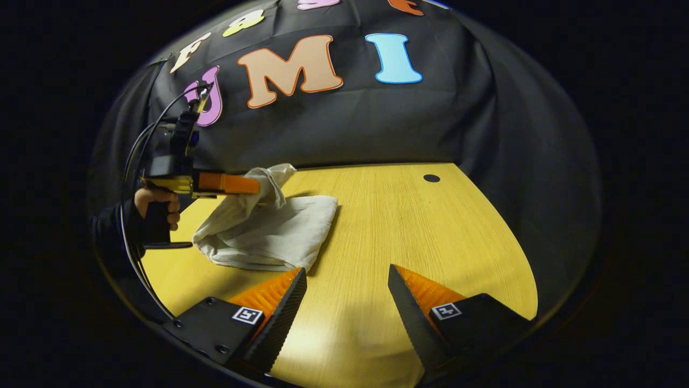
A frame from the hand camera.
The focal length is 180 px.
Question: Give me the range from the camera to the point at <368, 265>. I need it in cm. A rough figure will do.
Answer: Around 28 cm

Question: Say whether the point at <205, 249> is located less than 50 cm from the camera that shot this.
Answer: Yes

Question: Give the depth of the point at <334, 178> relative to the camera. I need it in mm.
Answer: Around 620 mm

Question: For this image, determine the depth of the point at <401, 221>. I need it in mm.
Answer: Around 372 mm

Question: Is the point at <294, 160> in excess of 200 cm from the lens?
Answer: No

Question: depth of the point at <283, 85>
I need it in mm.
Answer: Around 482 mm

